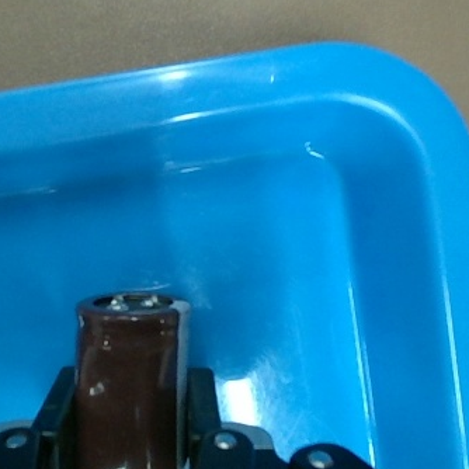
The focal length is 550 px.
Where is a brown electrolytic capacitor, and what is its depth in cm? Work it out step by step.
Position in the image: (127, 362)
Opposite edges: (76, 418), (186, 418)
Span in the image = 186 - 76 = 110 px
Physical span ≈ 2.7 cm
Distance = focal length × physical span / span in the image = 550 × 2.7 / 110 = 13.5 cm
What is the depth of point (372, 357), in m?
0.16
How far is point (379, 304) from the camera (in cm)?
15.5
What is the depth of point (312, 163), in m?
0.16
